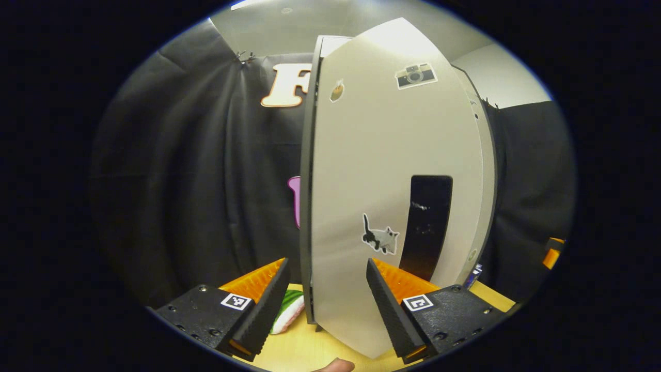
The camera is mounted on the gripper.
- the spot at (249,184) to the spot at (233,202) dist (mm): 108
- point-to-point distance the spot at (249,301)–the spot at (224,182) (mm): 627
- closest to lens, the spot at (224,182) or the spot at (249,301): spot at (249,301)
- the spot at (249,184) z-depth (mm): 629
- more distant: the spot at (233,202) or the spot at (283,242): spot at (283,242)
